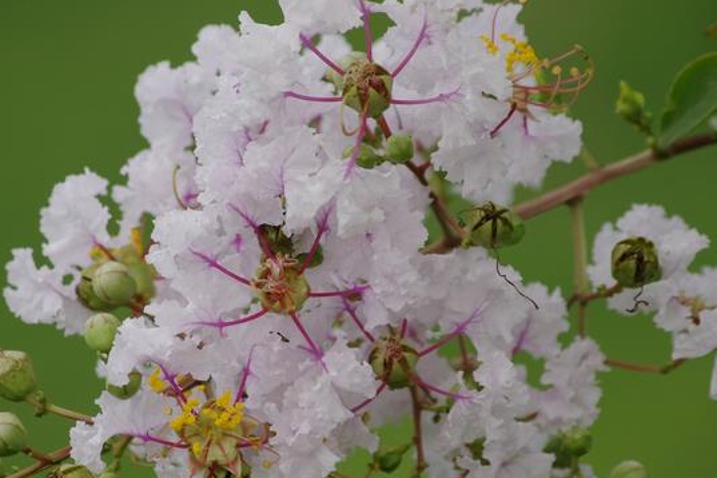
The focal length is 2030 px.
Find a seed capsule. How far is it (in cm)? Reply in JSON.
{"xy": [493, 226], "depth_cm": 34.4}
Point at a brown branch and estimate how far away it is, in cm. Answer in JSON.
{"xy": [610, 174], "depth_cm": 38.3}
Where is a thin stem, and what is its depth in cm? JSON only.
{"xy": [580, 259], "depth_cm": 38.0}
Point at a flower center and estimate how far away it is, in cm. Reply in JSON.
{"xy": [214, 429], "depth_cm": 33.6}
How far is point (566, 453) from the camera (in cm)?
36.8
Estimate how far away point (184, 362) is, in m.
0.33
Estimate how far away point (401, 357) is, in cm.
34.2
